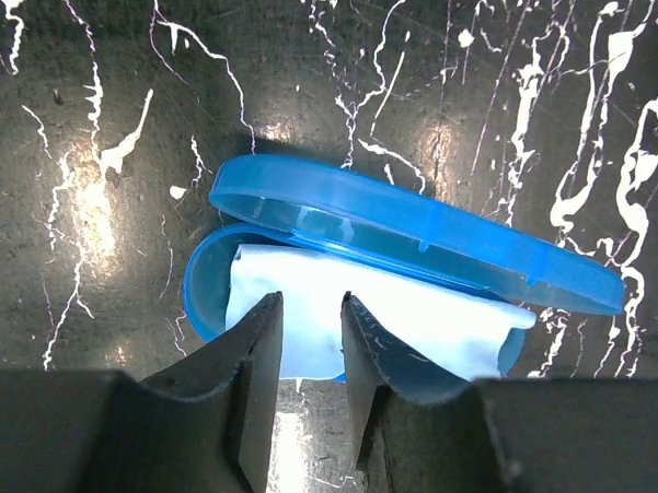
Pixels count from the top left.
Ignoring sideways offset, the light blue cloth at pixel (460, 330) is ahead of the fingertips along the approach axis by 0.9 in.
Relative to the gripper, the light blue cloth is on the right.
